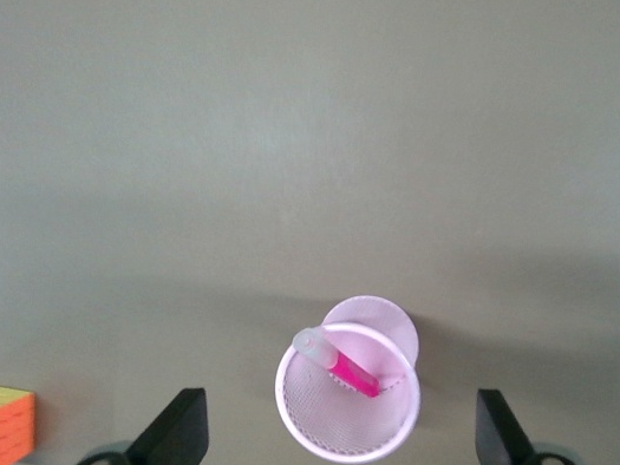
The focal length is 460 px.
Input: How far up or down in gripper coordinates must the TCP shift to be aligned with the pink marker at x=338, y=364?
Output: Down 3.3 cm.
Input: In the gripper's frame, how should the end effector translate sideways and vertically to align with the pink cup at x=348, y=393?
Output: Left 0.7 cm; down 7.2 cm.
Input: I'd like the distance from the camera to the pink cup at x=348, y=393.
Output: About 35.9 cm.
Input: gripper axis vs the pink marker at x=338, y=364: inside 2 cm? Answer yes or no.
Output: No.
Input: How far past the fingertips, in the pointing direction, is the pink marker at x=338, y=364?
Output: About 14.7 cm.
